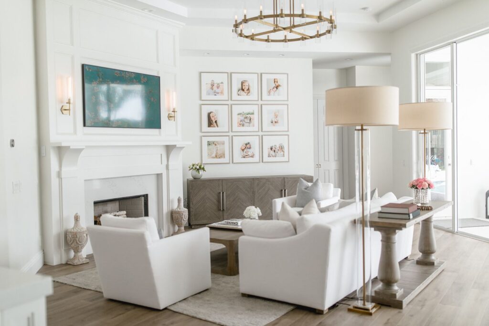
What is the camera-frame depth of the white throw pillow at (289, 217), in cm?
377.1
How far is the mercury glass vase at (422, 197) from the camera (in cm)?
443.0
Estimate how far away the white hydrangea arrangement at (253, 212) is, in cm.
522.7
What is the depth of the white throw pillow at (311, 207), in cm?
391.6
